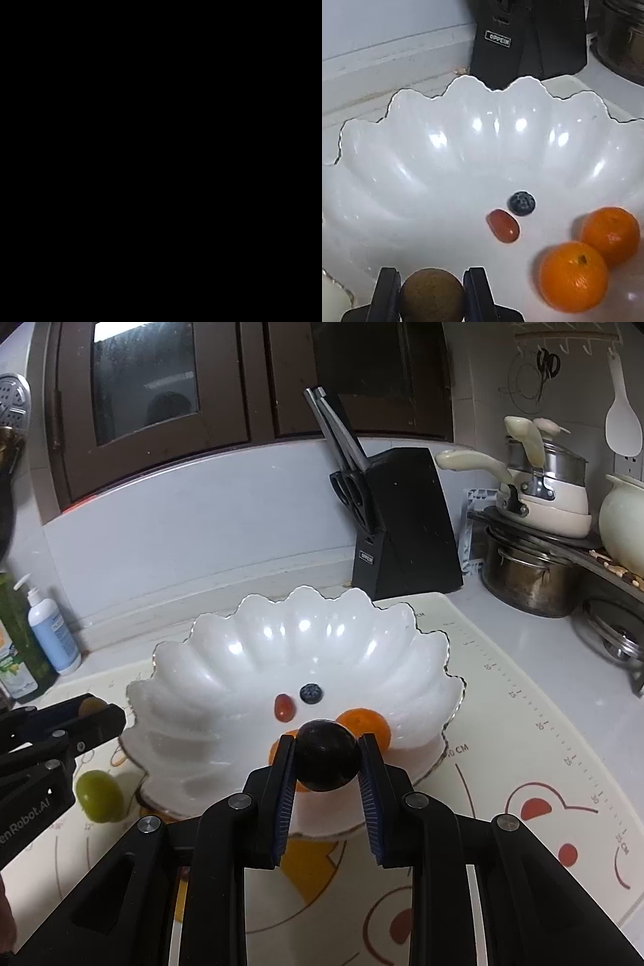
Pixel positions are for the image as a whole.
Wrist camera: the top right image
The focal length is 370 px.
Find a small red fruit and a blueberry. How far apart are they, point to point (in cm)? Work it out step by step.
Small red fruit: at (503, 226), depth ≈ 27.4 cm
Blueberry: at (521, 202), depth ≈ 28.9 cm
Gap in the image plane ≈ 2.5 cm
Depth gap = 28.9 - 27.4 = 1.5 cm
Distance = √(gap in the image plane² + depth gap²) = √(2.5² + 1.5²) = 2.9 cm
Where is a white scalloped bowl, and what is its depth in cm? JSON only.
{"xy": [436, 161], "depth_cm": 32.9}
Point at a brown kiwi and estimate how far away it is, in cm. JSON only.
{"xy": [431, 302], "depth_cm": 10.7}
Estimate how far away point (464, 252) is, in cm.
27.2
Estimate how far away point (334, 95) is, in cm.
42.9
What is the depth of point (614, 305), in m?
0.22
